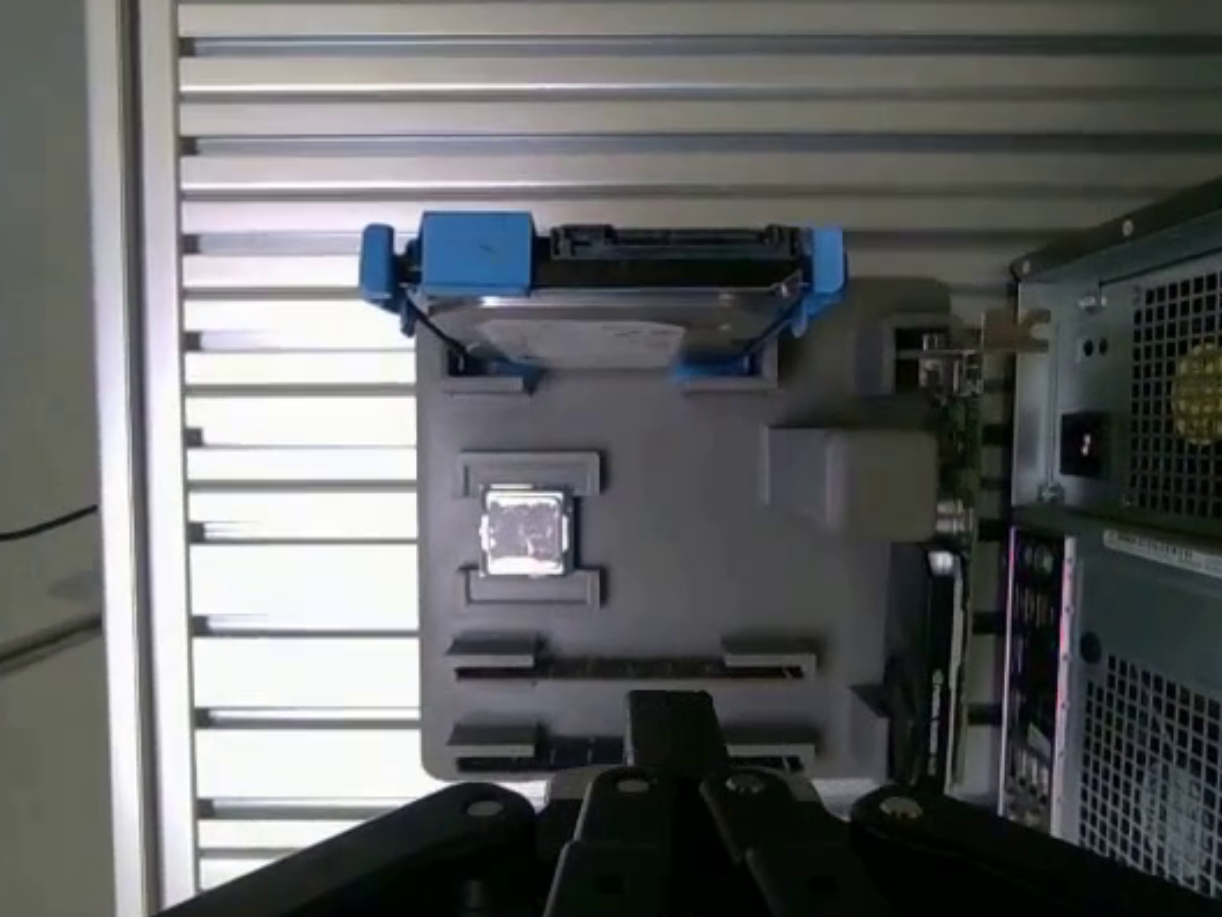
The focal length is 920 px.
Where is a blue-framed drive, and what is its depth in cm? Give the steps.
Location: (526, 304)
Edge pixels: (359, 289), (821, 311)
Apparent size = sqrt((821 - 359)^2 + (311 - 289)^2) = 463 px
True size: about 11.6 cm
Distance = focal length * true size / apparent size = 920 * 11.6 / 463 = 23.0 cm
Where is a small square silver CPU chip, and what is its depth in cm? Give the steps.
Location: (526, 519)
Edge pixels: (480, 531), (570, 531)
Apparent size = 570 - 480 = 90 px
True size: about 3.5 cm
Distance = focal length * true size / apparent size = 920 * 3.5 / 90 = 35.8 cm
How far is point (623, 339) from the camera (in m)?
0.28
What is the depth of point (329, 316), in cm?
37.2
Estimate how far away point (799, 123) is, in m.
0.37
